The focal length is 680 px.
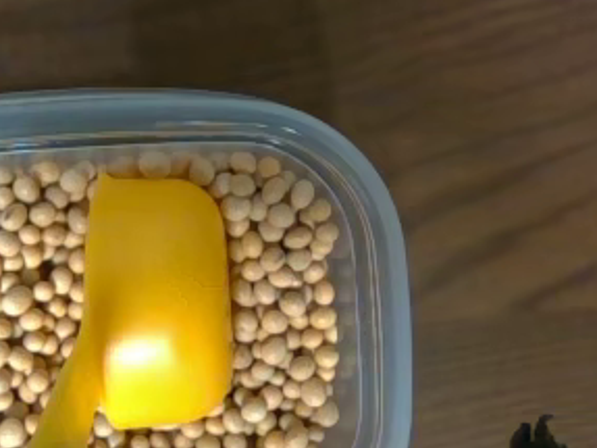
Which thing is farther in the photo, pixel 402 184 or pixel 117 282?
pixel 402 184

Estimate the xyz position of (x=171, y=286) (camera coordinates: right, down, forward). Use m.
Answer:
(-0.028, 0.014, 0.148)

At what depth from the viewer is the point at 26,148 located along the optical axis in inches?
5.91

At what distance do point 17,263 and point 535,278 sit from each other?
178 mm

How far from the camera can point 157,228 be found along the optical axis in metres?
0.152

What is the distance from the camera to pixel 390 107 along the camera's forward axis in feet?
0.781

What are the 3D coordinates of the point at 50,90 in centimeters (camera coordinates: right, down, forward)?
(-7.9, -4.3, 20.8)

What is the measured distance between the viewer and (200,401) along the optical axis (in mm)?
153

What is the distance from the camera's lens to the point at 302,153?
162mm

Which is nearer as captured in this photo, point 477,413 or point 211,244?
point 211,244

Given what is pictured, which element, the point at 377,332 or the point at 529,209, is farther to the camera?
the point at 529,209

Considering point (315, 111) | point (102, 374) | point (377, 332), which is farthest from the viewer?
point (315, 111)

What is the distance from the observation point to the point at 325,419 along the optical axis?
0.177 m

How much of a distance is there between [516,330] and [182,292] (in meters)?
0.146

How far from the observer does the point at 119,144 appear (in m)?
0.155

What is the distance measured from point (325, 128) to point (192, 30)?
8.4 centimetres

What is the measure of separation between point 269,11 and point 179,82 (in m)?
0.037

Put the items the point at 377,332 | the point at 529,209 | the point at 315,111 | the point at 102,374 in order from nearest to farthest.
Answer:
the point at 102,374 < the point at 377,332 < the point at 315,111 < the point at 529,209

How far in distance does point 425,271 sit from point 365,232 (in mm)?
83

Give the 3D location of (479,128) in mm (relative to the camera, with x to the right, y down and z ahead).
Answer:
(58, -31, 246)

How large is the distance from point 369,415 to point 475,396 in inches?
3.62

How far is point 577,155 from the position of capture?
0.256m

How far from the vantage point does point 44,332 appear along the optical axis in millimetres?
157
